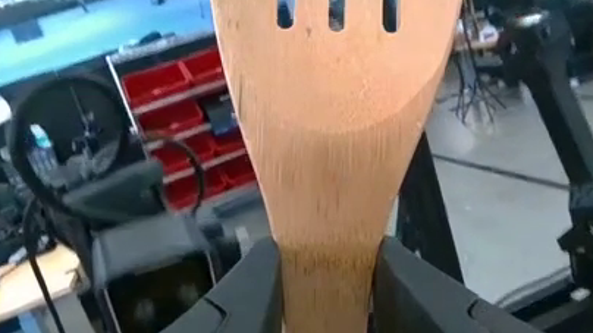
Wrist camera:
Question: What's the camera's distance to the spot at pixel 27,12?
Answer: 14.1 feet

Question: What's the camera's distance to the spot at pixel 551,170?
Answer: 11.0 feet

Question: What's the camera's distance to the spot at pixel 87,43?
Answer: 14.7 feet

